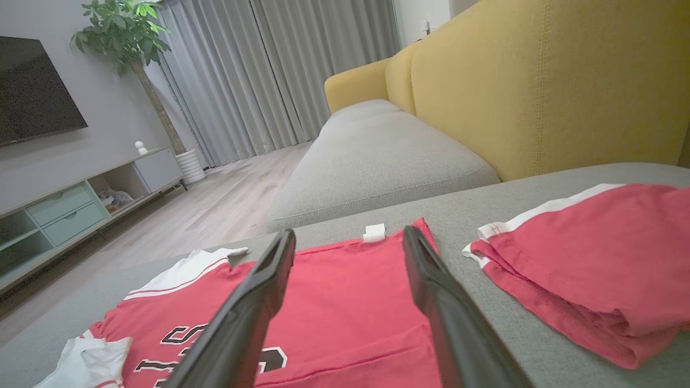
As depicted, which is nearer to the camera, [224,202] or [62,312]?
[62,312]

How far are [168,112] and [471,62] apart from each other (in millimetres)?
3762

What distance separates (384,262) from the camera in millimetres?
280

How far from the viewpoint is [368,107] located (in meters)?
2.008

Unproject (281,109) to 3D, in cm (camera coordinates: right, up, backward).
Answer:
(-87.0, 144.8, -359.6)

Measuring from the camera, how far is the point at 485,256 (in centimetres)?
24.3

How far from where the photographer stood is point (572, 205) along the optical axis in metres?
0.245

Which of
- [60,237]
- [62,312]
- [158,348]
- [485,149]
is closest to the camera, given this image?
[158,348]

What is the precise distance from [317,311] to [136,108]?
3646mm

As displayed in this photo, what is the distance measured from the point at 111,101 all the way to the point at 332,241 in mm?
3407

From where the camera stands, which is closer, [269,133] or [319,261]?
[319,261]

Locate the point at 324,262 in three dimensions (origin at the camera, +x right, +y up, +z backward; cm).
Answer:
(-2.3, -5.3, -30.5)

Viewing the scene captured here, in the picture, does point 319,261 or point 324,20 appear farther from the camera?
point 324,20

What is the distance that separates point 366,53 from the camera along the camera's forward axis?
3284 mm

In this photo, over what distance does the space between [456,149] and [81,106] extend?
125.85 inches

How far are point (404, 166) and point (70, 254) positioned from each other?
2739mm

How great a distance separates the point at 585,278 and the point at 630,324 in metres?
0.046

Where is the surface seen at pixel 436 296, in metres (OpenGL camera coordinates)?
(0.026, -0.023, -0.076)

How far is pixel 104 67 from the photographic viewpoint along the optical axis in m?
2.550

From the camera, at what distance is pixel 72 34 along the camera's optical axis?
2283 mm

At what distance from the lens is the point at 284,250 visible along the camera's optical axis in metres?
0.096

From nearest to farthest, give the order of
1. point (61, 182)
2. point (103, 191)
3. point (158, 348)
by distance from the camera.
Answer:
point (158, 348) → point (61, 182) → point (103, 191)

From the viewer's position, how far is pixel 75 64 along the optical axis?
2.272 metres
